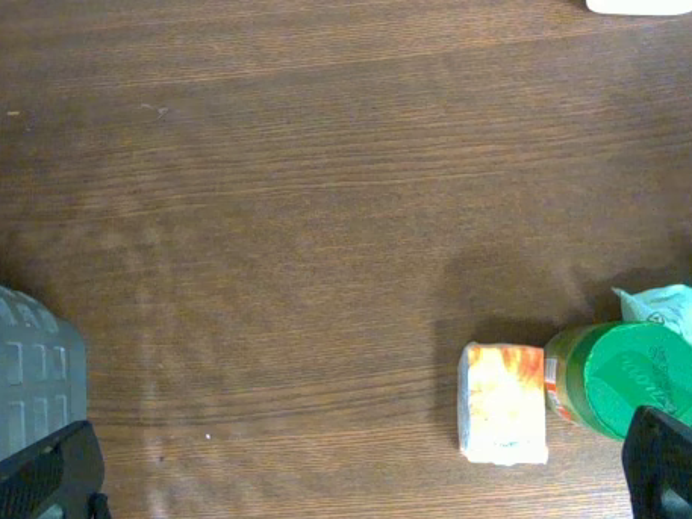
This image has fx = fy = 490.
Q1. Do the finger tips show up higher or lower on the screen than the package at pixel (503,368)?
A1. lower

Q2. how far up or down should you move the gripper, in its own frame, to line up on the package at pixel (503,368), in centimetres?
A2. down 12.4

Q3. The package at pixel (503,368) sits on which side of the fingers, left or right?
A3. right

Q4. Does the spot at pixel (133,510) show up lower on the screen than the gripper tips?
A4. yes

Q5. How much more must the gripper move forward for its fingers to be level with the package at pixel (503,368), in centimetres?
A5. 19.0

